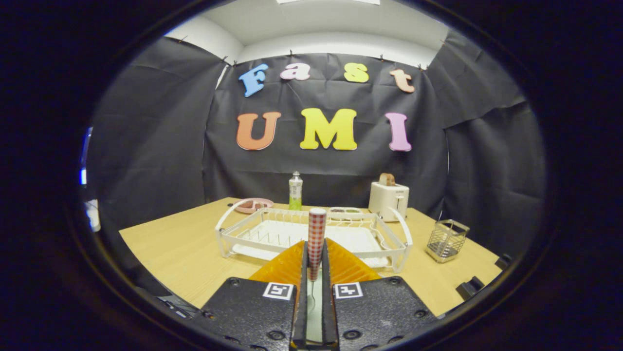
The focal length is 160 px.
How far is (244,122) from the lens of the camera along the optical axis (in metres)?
0.900

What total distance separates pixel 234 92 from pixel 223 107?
17.5 cm

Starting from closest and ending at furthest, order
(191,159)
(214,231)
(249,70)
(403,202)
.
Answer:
1. (214,231)
2. (403,202)
3. (191,159)
4. (249,70)

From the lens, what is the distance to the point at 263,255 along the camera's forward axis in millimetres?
288

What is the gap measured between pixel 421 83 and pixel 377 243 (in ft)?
4.643

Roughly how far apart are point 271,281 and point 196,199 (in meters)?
1.071

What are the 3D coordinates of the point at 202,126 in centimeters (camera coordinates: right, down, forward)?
(-79.6, -42.1, 82.0)

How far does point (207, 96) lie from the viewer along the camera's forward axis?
78.3 centimetres

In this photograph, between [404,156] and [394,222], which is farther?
[404,156]

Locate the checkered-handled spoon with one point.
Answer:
[316, 234]

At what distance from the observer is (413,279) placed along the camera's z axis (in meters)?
0.197

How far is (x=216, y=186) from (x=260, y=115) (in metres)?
0.613

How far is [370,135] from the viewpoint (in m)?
0.907

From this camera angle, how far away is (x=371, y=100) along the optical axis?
90.2 centimetres

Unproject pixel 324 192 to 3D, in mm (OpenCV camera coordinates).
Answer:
(49, 86, 917)

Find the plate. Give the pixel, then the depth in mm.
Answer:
[253,205], 731 mm

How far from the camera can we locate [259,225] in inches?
18.32

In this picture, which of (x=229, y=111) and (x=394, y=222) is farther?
(x=229, y=111)

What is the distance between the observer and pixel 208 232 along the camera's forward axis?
1.243ft

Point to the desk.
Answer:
(185, 253)
